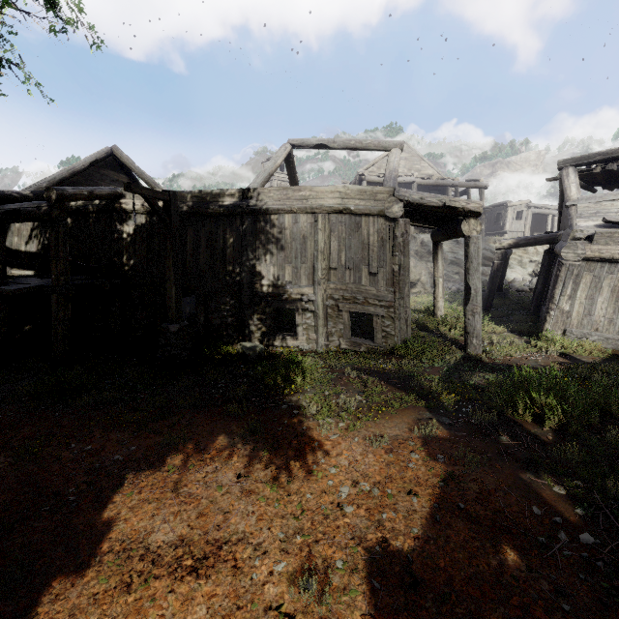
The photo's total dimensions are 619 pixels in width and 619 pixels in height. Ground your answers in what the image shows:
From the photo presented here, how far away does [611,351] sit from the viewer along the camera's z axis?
872 centimetres

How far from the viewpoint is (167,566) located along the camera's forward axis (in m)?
3.01

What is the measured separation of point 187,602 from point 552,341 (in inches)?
411

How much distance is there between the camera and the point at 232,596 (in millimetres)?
2717

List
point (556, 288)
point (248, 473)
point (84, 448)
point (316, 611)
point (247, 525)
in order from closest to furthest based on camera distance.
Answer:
1. point (316, 611)
2. point (247, 525)
3. point (248, 473)
4. point (84, 448)
5. point (556, 288)

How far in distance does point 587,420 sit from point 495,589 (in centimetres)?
414

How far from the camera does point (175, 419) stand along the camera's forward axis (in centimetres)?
561

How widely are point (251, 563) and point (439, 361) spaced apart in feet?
22.3

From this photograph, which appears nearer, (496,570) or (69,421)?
(496,570)

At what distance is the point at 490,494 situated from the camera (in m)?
3.75

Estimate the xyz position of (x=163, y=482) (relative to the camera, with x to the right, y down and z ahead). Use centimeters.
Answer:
(-197, 233, 418)

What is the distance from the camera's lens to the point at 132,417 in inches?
230

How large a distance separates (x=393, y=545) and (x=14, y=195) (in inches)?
516

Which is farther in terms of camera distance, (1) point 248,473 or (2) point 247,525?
(1) point 248,473

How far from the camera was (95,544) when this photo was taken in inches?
129

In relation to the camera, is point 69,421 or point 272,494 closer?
point 272,494

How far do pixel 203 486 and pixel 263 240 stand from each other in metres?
7.38

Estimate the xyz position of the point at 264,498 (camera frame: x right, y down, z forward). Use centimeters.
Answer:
(-55, 232, 379)

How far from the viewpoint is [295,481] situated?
13.3 feet

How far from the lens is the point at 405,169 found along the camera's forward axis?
2986 centimetres

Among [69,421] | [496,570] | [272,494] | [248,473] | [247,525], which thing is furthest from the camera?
[69,421]

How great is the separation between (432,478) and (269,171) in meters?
11.0

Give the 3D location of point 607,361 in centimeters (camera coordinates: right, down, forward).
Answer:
(770, 133, 798)
